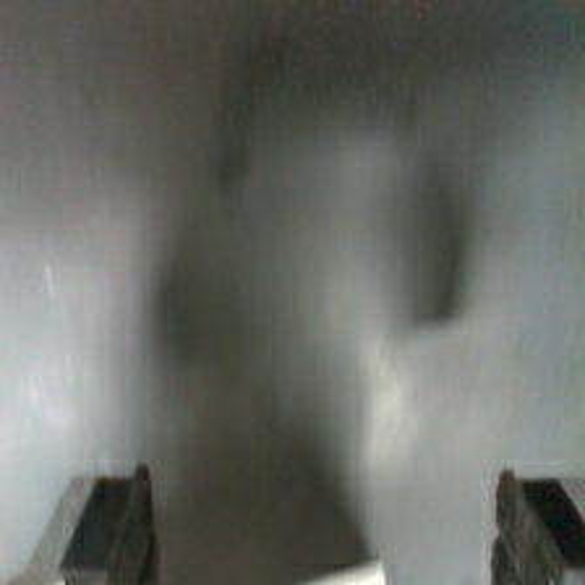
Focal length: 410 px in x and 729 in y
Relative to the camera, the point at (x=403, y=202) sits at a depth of 9 cm.
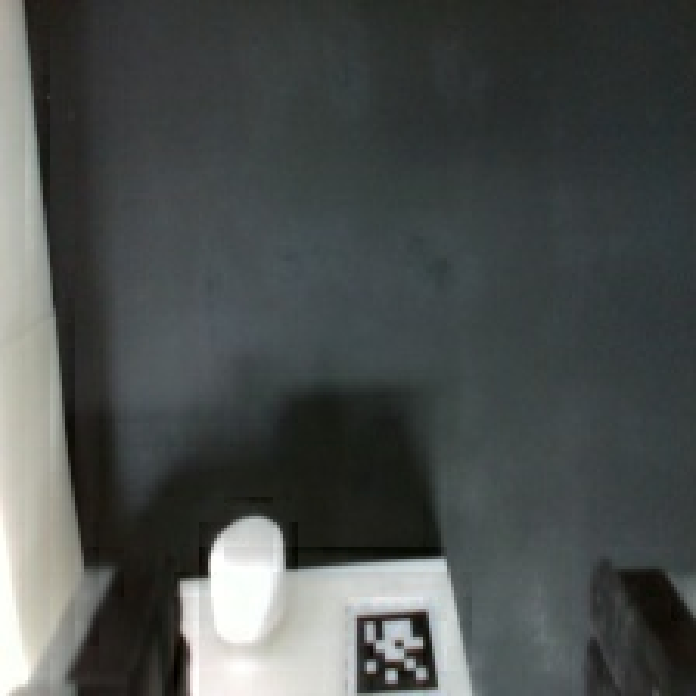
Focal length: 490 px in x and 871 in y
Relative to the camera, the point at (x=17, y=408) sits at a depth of 13 cm.
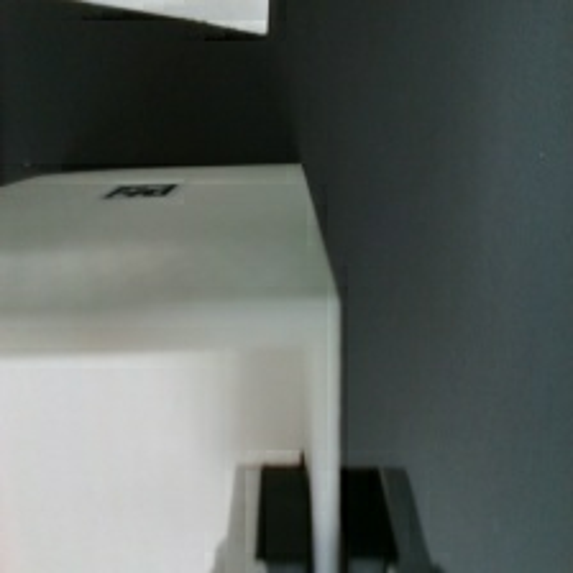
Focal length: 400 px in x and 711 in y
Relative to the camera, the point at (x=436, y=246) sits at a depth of 18 cm.
